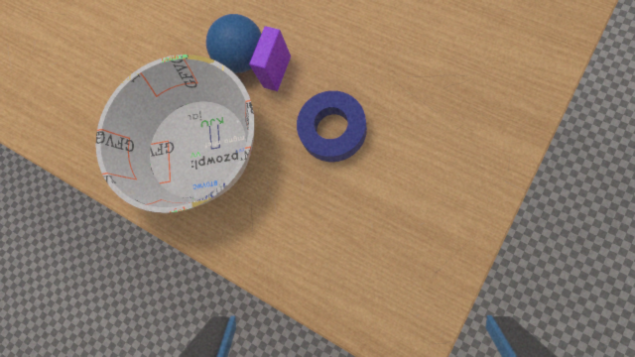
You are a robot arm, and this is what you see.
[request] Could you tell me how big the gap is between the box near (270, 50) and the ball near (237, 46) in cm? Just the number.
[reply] 0.5
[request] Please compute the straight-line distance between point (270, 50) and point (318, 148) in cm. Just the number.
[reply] 10.1
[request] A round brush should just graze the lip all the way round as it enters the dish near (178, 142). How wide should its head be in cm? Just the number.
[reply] 13.9
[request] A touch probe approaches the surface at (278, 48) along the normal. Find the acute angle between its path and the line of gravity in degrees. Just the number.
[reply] 89
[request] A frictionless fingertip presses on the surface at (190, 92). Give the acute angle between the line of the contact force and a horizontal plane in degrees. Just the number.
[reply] 22
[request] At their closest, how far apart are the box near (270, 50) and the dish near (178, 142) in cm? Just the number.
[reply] 1.9
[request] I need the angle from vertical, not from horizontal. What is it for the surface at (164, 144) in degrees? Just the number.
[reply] 90
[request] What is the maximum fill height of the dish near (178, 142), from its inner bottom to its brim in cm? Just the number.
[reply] 5.4
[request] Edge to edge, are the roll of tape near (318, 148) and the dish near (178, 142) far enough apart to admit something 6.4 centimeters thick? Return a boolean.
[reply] false
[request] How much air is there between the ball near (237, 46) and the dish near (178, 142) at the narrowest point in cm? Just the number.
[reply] 1.4
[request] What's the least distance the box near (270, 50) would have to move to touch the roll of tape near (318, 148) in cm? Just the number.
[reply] 3.9
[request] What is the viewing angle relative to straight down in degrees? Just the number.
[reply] 17
